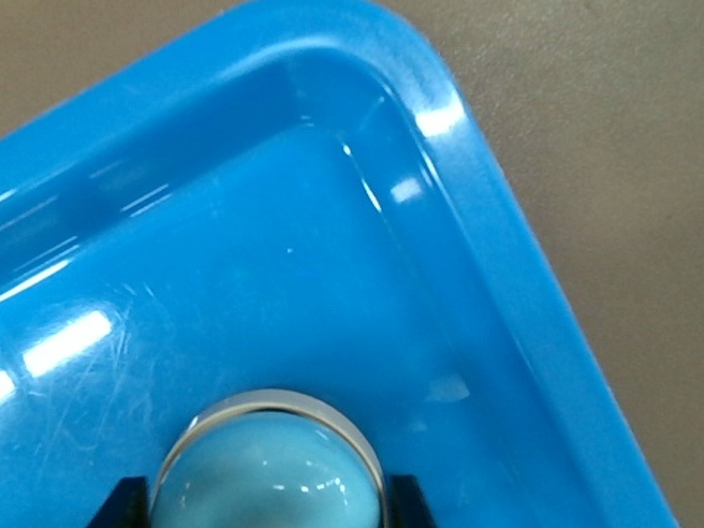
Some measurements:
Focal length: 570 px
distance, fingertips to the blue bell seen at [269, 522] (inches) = 1.7
